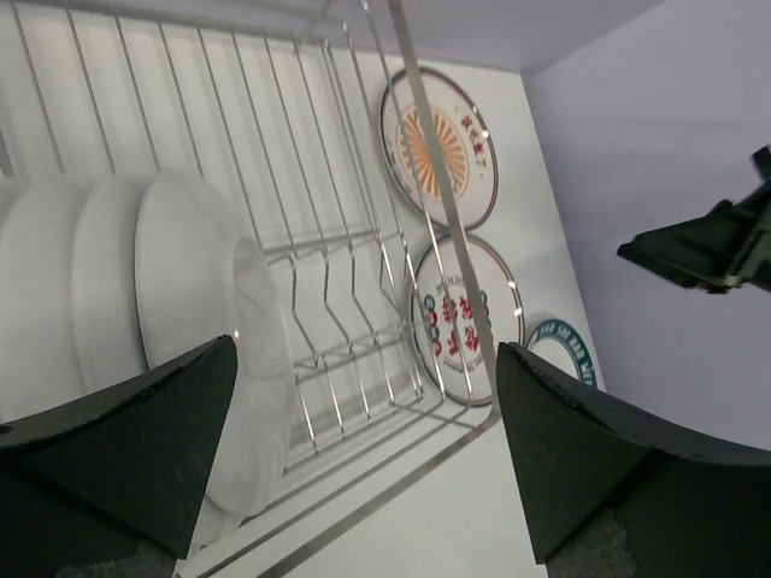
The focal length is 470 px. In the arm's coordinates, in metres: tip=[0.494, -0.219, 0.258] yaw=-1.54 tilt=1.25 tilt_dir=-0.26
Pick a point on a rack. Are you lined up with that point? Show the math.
Rack: pixel (253, 96)
Going straight down, the gripper lands at: (153, 384)
Gap right in the picture ~ 0.047 m
Gap up in the picture ~ 0.251 m
Picture right, in the arm's axes = (cos(yaw), sin(yaw)) = (cos(-1.54), sin(-1.54)) = (0.031, -1.000)
Picture up, in the arm's axes = (-sin(yaw), cos(yaw)) = (1.000, 0.031)
Move = gap right * picture right + gap up * picture up = 0.047 * (0.031, -1.000) + 0.251 * (1.000, 0.031) = (0.252, -0.039) m
New position = tip + move = (0.494, -0.219) + (0.252, -0.039) = (0.746, -0.258) m
Length of the move = sqrt(0.252**2 + (-0.039)**2) = 0.255 m
Lined up (within 0.02 m)? 0.255 >= 0.02, so no
